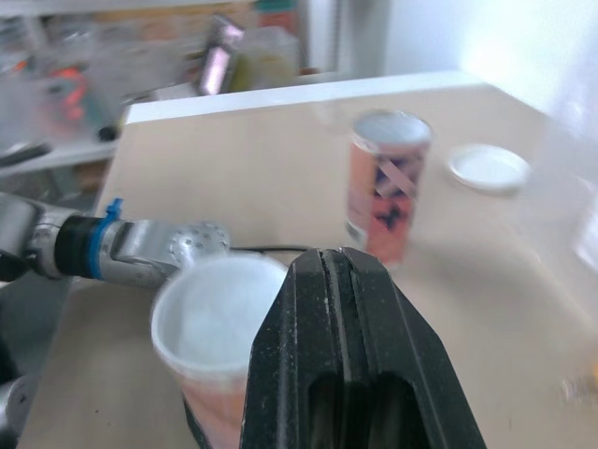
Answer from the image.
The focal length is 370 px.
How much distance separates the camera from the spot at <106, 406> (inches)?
10.9 in

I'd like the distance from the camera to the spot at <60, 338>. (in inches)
12.7 in

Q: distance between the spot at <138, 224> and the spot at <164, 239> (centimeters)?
3.0 cm

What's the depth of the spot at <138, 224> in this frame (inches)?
12.7 in

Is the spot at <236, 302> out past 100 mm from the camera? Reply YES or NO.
YES

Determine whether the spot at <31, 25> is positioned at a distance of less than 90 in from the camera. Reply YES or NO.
YES

